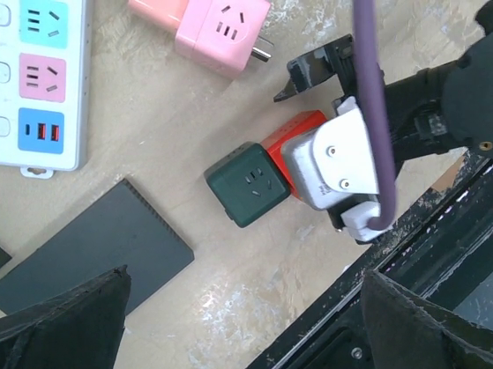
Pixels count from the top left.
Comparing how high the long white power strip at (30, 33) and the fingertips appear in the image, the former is higher.
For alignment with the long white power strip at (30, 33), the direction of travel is left.
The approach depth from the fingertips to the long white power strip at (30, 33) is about 22 cm.
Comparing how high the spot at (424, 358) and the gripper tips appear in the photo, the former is lower.
